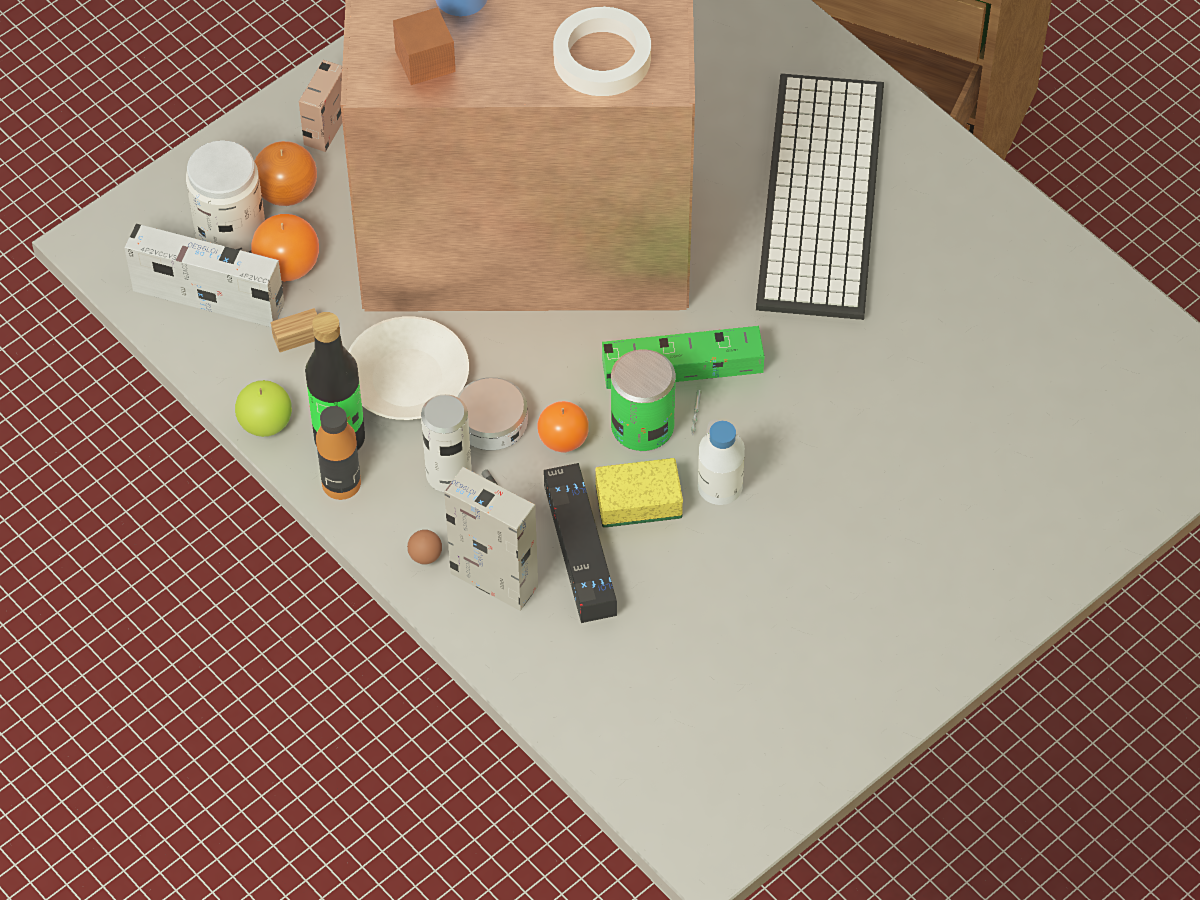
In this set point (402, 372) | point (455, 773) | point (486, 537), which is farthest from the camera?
point (455, 773)

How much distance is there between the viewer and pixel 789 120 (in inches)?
168.33

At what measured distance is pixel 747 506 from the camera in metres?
3.990

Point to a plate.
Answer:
(408, 365)

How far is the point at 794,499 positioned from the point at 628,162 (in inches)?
17.25

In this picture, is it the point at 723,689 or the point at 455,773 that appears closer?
the point at 723,689

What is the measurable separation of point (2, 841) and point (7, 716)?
19.5 cm

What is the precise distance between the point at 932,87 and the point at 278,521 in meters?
1.152

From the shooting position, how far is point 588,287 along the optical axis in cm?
410.1

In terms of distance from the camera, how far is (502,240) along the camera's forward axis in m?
4.022

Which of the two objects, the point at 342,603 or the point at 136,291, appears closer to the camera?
the point at 136,291

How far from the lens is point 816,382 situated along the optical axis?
4.083 m

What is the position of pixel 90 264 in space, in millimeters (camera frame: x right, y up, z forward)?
(-616, 224, 4181)

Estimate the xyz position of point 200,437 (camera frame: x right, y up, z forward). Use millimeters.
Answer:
(-590, 18, 5104)

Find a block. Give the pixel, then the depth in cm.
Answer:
(293, 330), 409.1 cm

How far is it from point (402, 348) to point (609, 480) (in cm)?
32.4

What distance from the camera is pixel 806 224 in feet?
13.744

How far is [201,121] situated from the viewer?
542.6 centimetres

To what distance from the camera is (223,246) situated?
408.3 cm
